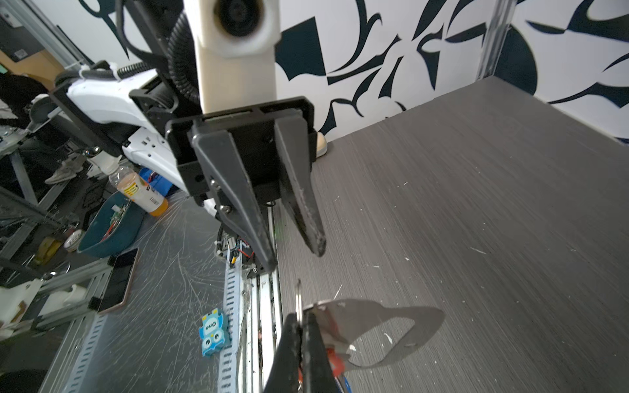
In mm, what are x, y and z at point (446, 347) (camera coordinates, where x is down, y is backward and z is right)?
(207, -325, 218)

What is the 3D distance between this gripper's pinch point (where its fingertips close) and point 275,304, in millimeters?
384

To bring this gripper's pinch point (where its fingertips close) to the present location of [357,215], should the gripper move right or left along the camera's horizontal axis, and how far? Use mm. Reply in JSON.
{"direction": "right", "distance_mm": 134}

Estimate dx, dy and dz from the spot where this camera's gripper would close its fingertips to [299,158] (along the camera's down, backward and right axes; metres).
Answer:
(-0.074, -0.043, 0.001)

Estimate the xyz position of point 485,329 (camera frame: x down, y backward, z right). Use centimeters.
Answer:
(18.0, -32.4, 27.5)

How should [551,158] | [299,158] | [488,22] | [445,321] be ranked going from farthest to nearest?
[488,22] > [551,158] > [445,321] > [299,158]

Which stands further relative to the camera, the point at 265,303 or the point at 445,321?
the point at 265,303

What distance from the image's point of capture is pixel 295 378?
0.063 metres

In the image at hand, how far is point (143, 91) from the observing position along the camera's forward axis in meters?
0.248

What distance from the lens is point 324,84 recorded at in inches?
25.45

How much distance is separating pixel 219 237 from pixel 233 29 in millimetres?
535

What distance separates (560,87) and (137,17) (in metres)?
0.820

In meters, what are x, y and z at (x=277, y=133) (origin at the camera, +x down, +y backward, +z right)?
(-0.041, -0.147, -0.015)

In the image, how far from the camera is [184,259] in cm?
58.5

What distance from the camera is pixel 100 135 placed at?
366 millimetres

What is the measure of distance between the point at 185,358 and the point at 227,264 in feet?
0.599

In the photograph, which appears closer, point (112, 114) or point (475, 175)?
point (112, 114)

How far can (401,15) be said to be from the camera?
560 millimetres

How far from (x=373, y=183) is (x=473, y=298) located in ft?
0.930

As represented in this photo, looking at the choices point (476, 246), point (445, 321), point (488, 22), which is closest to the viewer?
point (445, 321)

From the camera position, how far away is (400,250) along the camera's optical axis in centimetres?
42.9

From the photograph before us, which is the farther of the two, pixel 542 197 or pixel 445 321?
pixel 542 197

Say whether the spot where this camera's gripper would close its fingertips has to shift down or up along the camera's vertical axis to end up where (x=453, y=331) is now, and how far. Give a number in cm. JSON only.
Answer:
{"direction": "down", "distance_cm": 13.9}

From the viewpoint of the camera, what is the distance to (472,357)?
1.020 feet

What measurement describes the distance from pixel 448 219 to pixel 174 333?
0.608 m

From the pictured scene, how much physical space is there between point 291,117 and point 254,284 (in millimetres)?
413

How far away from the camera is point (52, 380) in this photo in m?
0.495
